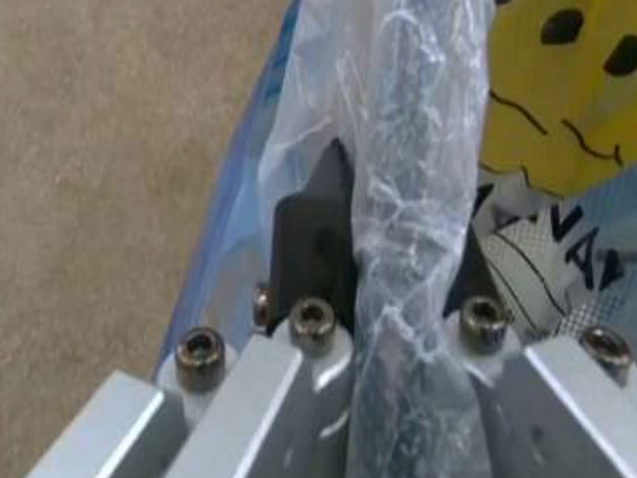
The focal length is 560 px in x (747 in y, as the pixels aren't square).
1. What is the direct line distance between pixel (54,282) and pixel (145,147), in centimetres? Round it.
Approx. 13 centimetres
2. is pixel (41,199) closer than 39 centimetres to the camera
No
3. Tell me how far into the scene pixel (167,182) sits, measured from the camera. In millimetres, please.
Approx. 542 millimetres
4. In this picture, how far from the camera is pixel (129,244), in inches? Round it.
Approx. 20 inches
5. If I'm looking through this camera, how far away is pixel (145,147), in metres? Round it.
Approx. 0.55 metres
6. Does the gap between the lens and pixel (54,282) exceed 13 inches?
Yes
